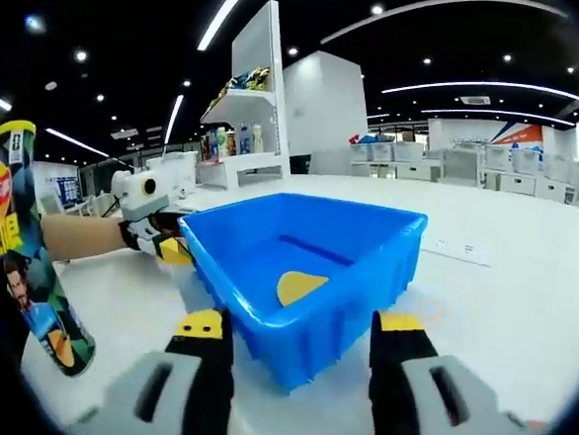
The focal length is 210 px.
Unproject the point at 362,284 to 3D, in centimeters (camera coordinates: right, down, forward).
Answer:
(3.7, 3.5, 9.9)

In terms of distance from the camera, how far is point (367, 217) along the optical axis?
0.20 meters

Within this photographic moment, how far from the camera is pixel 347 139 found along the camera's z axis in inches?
115.58

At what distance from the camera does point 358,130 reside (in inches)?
120.41

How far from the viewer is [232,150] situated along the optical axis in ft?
4.51

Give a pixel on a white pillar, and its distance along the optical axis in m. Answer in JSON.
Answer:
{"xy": [321, 102], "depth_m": 2.626}

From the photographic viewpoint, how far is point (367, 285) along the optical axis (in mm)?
104

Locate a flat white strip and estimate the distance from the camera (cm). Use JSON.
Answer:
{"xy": [459, 250], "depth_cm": 21.2}

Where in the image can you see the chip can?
[30, 260]

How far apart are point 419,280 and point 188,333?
21.1 centimetres

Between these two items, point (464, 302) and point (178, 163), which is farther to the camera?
point (178, 163)

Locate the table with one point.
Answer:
(530, 300)

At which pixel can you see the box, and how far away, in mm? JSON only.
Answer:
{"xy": [371, 260], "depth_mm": 107}

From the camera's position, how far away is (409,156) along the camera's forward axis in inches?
80.02

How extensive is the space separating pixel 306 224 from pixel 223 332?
217 millimetres

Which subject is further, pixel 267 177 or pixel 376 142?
pixel 376 142

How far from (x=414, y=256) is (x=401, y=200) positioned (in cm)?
39.5

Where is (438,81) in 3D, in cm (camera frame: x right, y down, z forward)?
(331.6, -307.5, 303.2)

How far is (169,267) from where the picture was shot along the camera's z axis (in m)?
0.27

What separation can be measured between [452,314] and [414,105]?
22.780 feet

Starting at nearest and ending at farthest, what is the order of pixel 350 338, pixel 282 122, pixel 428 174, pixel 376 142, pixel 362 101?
pixel 350 338 < pixel 282 122 < pixel 428 174 < pixel 376 142 < pixel 362 101

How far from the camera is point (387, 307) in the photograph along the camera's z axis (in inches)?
5.79
